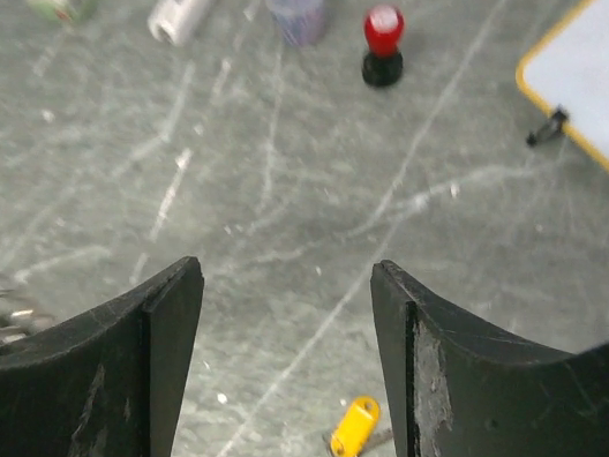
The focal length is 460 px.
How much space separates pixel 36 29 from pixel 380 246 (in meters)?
0.498

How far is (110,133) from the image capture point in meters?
0.477

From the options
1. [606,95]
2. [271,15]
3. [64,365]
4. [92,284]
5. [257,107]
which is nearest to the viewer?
[64,365]

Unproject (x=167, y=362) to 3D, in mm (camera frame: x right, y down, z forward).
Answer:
(-33, 32, 110)

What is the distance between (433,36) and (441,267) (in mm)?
248

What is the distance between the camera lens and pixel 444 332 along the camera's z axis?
0.272ft

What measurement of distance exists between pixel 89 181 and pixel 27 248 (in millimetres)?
87

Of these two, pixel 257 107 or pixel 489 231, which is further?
pixel 257 107

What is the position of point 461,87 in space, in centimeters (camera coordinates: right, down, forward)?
(15.5, -13.9, 44.1)

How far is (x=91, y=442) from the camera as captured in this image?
2.79 inches

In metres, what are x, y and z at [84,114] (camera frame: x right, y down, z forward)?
(-0.241, -0.125, 0.490)

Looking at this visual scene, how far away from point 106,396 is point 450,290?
33.9 centimetres

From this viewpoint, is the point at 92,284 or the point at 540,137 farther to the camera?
the point at 92,284

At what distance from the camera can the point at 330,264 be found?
397 millimetres

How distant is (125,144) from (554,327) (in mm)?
432

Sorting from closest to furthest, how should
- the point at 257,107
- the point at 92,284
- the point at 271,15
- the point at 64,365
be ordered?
the point at 64,365, the point at 92,284, the point at 257,107, the point at 271,15

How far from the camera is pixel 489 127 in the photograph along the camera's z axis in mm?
422

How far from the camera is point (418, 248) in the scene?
0.392 meters

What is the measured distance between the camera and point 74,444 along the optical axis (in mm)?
66

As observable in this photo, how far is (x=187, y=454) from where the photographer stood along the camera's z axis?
0.361 meters

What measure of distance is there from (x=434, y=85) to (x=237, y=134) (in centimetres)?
20.3

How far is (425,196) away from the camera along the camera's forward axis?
1.336ft

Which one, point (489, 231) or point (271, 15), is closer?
point (489, 231)
